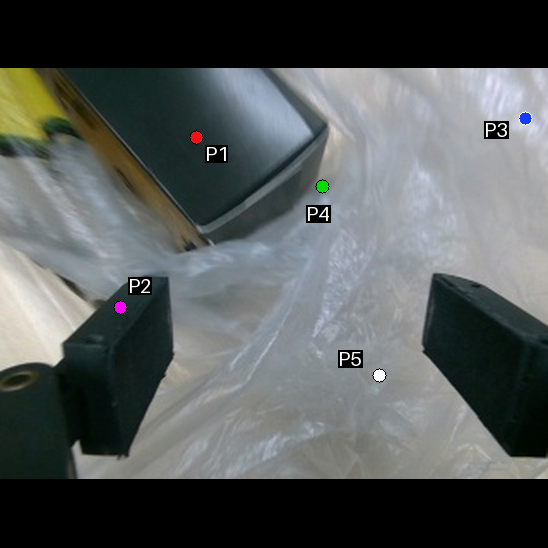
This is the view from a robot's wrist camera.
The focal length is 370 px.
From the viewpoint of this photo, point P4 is 6.3 inches away.
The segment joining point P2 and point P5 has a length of 4.2 inches.
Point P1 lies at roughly 4.6 inches from the camera.
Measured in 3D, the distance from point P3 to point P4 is 3.9 inches.
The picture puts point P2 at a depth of 3.0 inches.
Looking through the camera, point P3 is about 6.6 inches away.
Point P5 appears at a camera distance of 5.8 inches.
